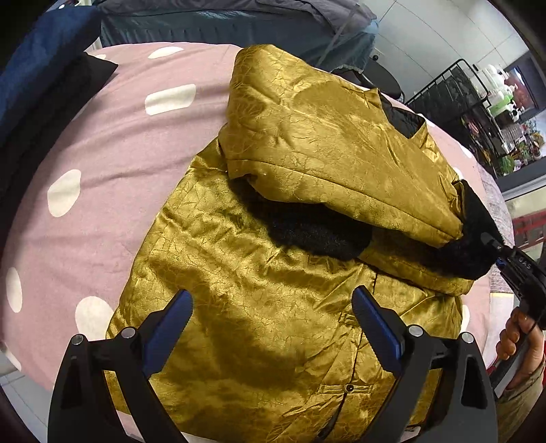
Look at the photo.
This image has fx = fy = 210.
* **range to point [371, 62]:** 822 millimeters
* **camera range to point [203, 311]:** 180 millimeters
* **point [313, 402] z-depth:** 177 millimeters
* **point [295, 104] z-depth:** 184 millimeters
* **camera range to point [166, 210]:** 185 millimeters
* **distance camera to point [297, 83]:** 188 millimeters
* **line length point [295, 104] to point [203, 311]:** 222 millimeters
